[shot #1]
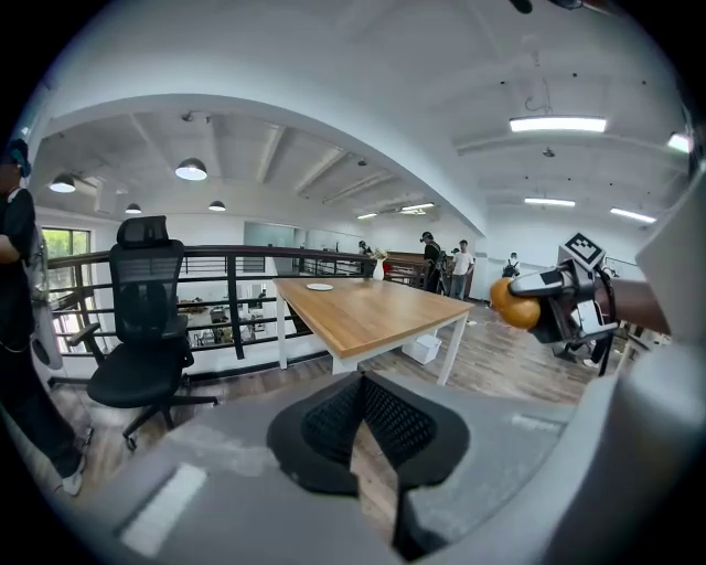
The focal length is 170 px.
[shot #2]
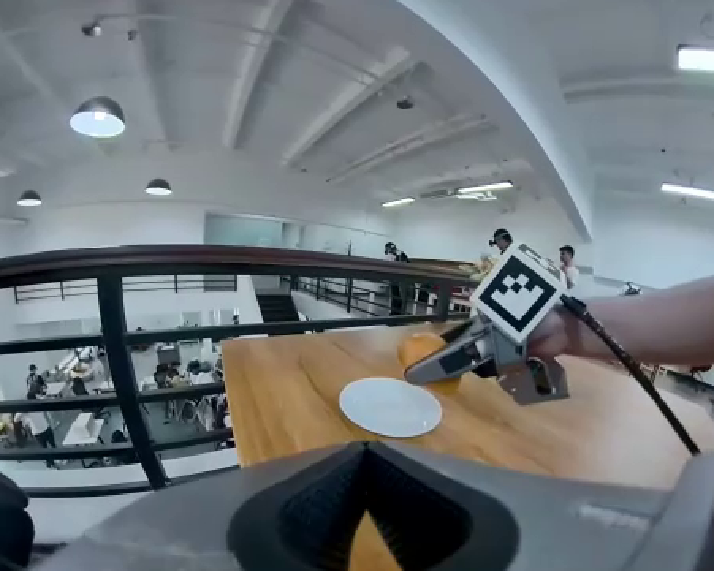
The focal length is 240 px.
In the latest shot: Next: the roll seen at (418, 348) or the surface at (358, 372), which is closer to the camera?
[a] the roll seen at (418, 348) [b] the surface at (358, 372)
[a] the roll seen at (418, 348)

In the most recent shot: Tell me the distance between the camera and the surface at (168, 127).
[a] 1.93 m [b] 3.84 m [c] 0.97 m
[b] 3.84 m

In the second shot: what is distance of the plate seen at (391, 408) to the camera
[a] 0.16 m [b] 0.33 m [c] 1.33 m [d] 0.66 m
[b] 0.33 m

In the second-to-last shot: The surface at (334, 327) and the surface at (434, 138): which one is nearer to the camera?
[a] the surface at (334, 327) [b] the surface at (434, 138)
[a] the surface at (334, 327)

